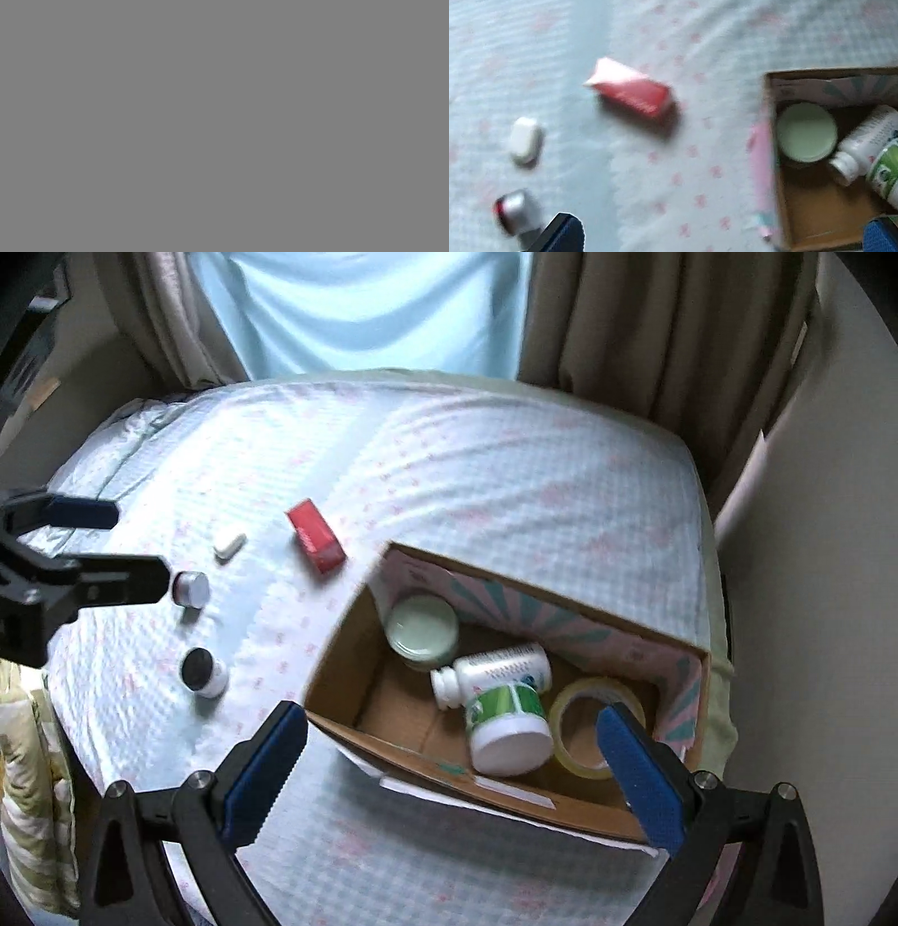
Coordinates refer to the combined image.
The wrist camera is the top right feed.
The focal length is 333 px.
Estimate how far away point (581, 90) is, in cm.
41.2
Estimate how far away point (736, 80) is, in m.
0.44
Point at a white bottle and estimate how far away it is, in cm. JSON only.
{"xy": [868, 139], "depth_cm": 34.3}
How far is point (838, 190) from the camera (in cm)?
37.4
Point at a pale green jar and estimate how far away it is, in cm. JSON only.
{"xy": [806, 134], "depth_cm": 34.5}
